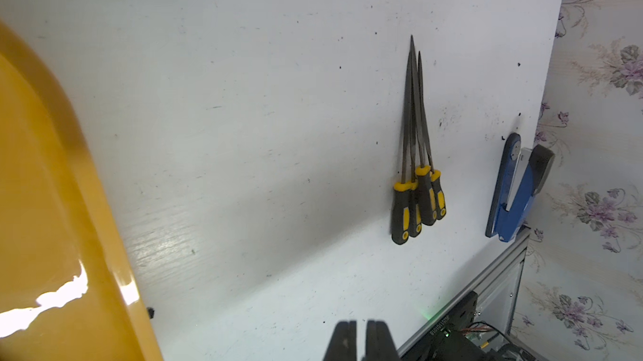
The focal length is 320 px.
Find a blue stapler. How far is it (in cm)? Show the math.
Position in the image: (526, 164)
Opposite edges: (500, 240), (529, 149)
Apparent span = √((529 - 500)² + (240 - 149)²) = 96 px
True span ≈ 14.0 cm
Distance = focal length · true span / apparent span = 320 · 14.0 / 96 = 46.7 cm
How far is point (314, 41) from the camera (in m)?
0.217
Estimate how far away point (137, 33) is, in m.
0.153
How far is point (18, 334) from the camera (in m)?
0.149
